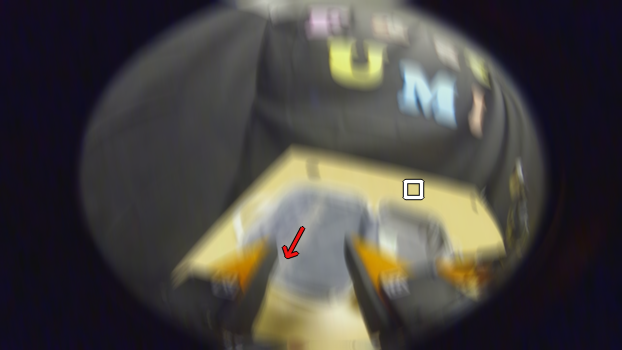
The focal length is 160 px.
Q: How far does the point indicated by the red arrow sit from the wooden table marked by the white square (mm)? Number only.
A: 644
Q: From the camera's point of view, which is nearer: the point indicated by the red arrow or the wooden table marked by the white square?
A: point indicated by the red arrow
